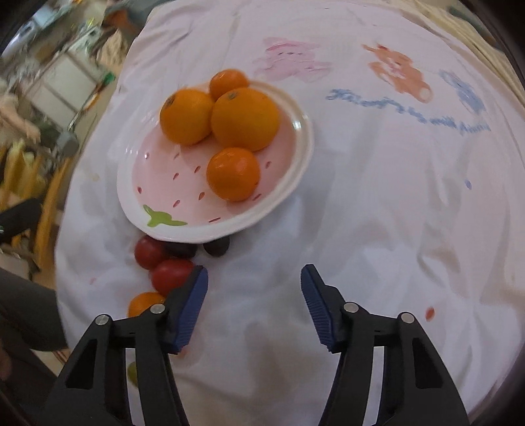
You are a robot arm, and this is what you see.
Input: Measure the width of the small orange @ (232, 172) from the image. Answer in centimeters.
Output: 4.2
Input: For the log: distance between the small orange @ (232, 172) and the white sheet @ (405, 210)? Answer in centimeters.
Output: 14.6
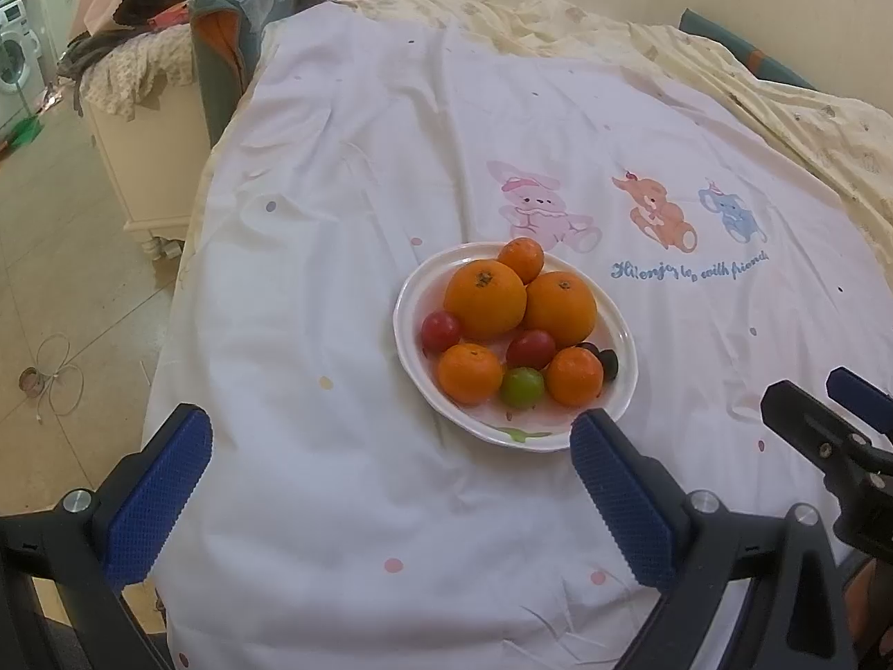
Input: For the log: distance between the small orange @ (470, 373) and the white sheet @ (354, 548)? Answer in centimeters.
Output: 13.5
